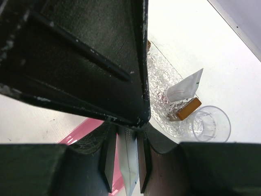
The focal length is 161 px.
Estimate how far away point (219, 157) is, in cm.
3.2
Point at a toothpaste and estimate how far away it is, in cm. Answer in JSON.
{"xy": [129, 163], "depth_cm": 14.4}
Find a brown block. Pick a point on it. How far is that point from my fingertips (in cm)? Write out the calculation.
Where the fingertips would meet: at (126, 117), depth ≈ 14.9 cm
Brown block: at (188, 108), depth ≈ 33.3 cm
Forward = object depth − fingertip depth = 33.3 − 14.9 = 18.4 cm
Right of the fingertips ≈ 12.5 cm
Down from the fingertips ≈ 0.5 cm
Straight-line distance = √(forward² + right² + down²) = √(18.4² + 12.5² + 0.5²) = 22.2 cm
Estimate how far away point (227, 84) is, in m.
0.440
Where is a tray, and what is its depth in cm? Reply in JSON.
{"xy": [161, 75], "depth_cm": 42.4}
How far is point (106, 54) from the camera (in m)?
0.067
